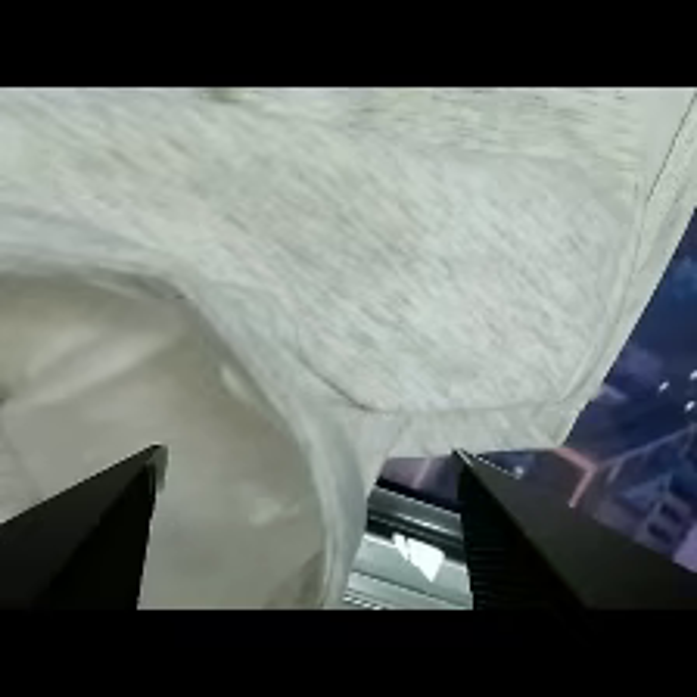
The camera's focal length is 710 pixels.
<question>Tell me the distance from the viewpoint to point (521, 359). Round it. Tell me briefly.</question>
<answer>Close to 30 cm.</answer>
<question>what is distance of point (402, 430) to the camera
Round it. Answer in a sentence.</question>
<answer>Its depth is about 32 cm.</answer>
<question>how far point (546, 297) from point (546, 474)
Round it. Tell me briefly.</question>
<answer>Somewhere around 8 cm.</answer>
<question>What is the true 3D distance from point (521, 359) to point (617, 502)? Round it. Tell me briefly.</question>
<answer>Looks like 9 cm.</answer>
